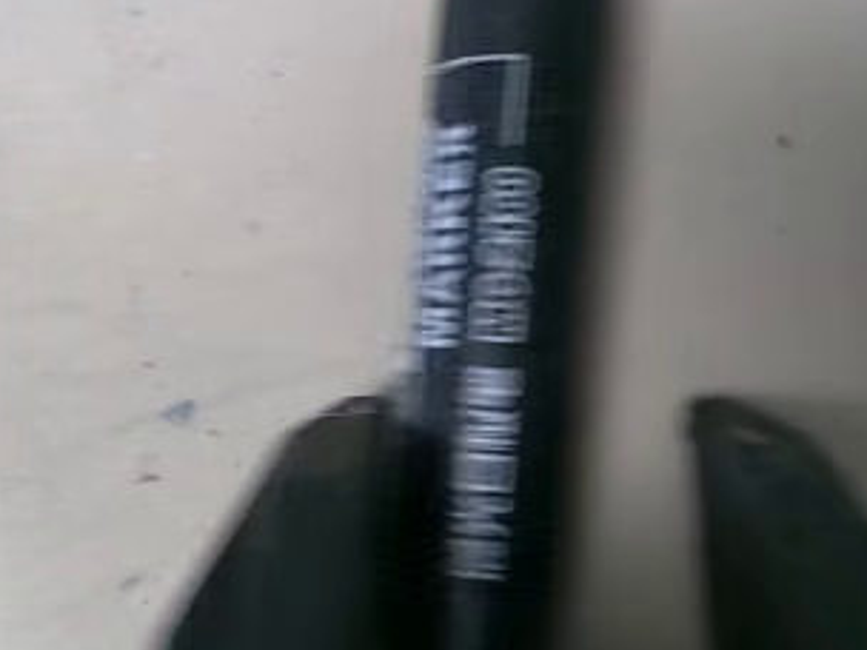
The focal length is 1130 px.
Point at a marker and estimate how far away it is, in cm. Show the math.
Location: (509, 135)
Edge pixels: (402, 386), (572, 400)
Size in the image = sqrt((572 - 402)^2 + (400 - 386)^2) = 171 px
Physical size ≈ 1.8 cm
Distance from the camera = focal length * physical size / size in the image = 1130 * 1.8 / 171 = 11.9 cm
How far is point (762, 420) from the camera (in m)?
0.11
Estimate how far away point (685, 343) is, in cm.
12.1
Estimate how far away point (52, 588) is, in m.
0.12
